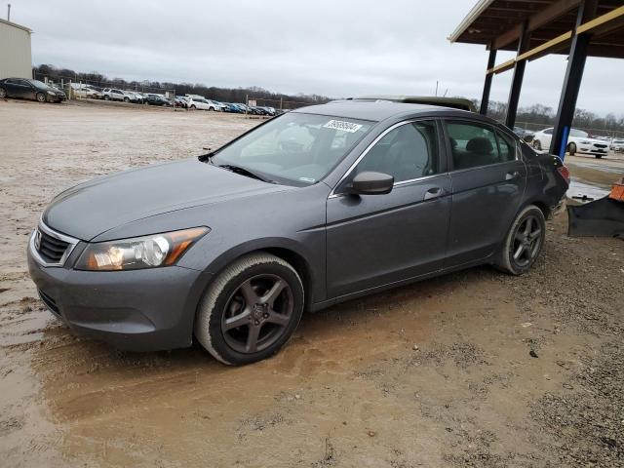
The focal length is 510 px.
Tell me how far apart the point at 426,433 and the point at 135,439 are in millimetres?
1469

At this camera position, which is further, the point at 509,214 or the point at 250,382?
the point at 509,214

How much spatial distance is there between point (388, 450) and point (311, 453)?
0.38 m

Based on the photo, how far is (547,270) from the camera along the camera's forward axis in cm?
527

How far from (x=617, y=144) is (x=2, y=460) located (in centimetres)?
3736

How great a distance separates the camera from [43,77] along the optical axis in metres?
55.1

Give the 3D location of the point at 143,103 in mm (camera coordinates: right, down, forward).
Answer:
(-17303, -13391, 52188)

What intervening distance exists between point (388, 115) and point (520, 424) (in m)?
2.34

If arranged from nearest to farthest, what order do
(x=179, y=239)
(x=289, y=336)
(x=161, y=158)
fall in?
(x=179, y=239) < (x=289, y=336) < (x=161, y=158)

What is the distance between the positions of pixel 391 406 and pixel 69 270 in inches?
76.2

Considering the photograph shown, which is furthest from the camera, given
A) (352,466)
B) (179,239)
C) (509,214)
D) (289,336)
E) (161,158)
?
(161,158)

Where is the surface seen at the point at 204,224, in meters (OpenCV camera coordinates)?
(-0.62, -0.05, 2.91)

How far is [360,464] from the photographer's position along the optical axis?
240cm

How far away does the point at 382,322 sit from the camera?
390 centimetres

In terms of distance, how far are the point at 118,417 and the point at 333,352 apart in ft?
4.59

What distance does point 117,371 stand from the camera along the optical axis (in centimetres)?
301

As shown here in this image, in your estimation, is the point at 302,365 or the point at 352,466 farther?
the point at 302,365

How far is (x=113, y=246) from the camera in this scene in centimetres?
276

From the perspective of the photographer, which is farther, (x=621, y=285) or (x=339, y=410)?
(x=621, y=285)

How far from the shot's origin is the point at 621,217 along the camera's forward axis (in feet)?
21.7

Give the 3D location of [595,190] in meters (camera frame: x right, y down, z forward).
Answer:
(6.36, -0.97, 11.40)

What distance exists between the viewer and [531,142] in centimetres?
2395

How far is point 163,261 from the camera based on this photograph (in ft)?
9.11
